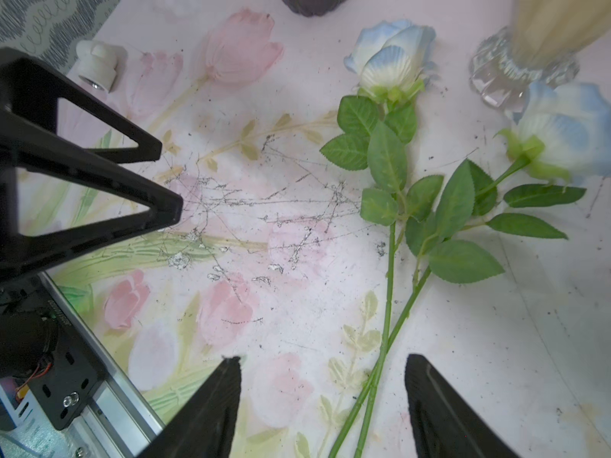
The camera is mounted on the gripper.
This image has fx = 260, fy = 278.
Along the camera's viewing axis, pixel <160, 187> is 13 cm out.
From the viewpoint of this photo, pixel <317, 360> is 25 cm away.
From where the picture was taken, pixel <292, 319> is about 26 cm away.
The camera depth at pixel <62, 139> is 11 cm.
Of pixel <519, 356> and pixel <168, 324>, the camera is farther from pixel <168, 324>.
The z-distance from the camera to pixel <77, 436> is 30 cm.
